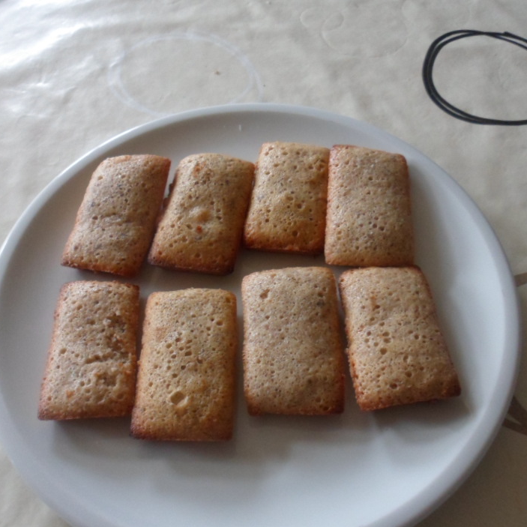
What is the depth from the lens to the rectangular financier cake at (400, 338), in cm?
29.7
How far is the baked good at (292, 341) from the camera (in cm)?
28.9
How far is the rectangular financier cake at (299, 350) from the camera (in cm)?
28.9
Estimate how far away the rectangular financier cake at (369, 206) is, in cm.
33.1
